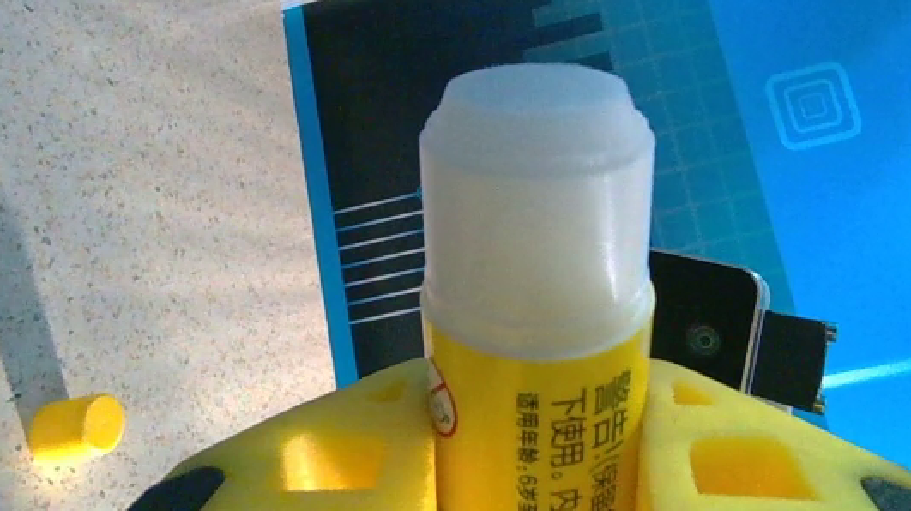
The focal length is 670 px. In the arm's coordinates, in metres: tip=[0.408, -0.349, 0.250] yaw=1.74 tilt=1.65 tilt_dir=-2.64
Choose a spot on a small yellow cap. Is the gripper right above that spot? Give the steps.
Small yellow cap: pixel (72, 427)
Going straight down, the gripper lands: left of the picture
Gap right in the picture ≈ 0.052 m
Gap up in the picture ≈ 0.168 m
Picture right, in the arm's axes = (cos(yaw), sin(yaw)) = (cos(1.74), sin(1.74)) = (-0.168, 0.986)
Picture up, in the arm's axes = (-sin(yaw), cos(yaw)) = (-0.986, -0.168)
Move = gap right × picture right + gap up × picture up = 0.052 × (-0.168, 0.986) + 0.168 × (-0.986, -0.168) = (-0.174, 0.023) m
Goal = tip + move = (0.408, -0.349) + (-0.174, 0.023) = (0.234, -0.326) m
Length of the move = √((-0.174)² + 0.023²) = 0.176 m
Lined up (within 0.02 m)? 0.176 ≥ 0.02, so no
